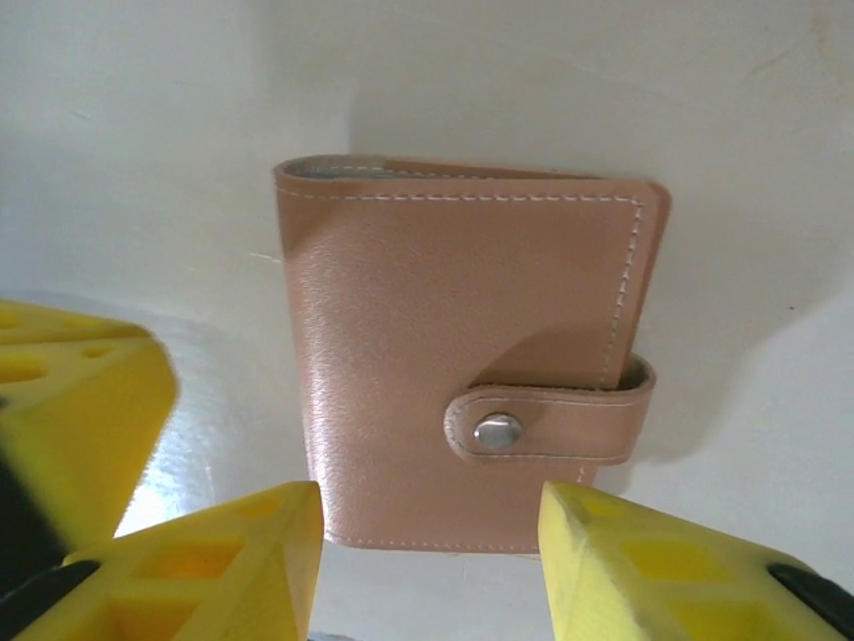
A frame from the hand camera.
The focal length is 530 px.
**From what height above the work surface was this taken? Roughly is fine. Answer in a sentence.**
It's 11 centimetres up.

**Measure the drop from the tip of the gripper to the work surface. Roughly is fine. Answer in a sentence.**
I'd estimate 5 centimetres.

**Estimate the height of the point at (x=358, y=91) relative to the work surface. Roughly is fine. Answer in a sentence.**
It's 0 centimetres up.

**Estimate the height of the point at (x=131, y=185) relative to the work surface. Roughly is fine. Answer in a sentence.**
Its height is 0 centimetres.

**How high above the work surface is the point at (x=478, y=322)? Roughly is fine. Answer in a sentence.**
Its height is 2 centimetres.

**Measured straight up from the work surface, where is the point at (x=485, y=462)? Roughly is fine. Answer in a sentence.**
Its height is 2 centimetres.

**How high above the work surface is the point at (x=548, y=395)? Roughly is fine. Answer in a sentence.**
Its height is 2 centimetres.

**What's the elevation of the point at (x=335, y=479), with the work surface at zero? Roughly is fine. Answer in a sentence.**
Its height is 2 centimetres.

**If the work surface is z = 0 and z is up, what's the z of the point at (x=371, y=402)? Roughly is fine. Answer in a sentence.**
Its height is 2 centimetres.

